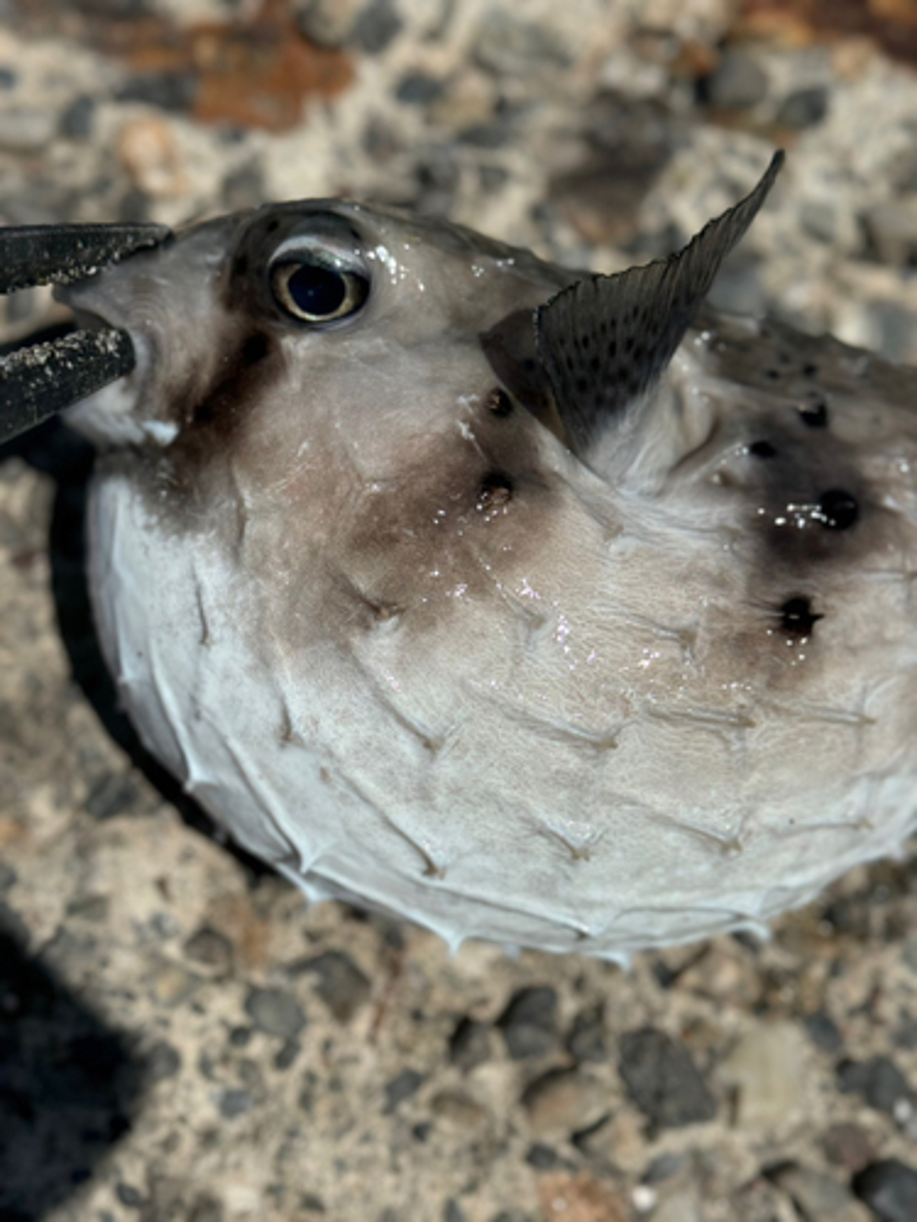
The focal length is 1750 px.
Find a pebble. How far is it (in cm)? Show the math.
Location: (663, 1079)
Opposite edges: (627, 1032), (698, 1123)
Span in the image = sqrt((698 - 627)**2 + (1123 - 1032)**2) = 115 px
Actual span ~ 1.6 cm
Depth = focal length * actual span / span in the image = 1750 * 1.6 / 115 = 24.3 cm
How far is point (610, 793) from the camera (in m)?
0.19
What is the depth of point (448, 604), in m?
0.18
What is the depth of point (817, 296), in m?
0.30
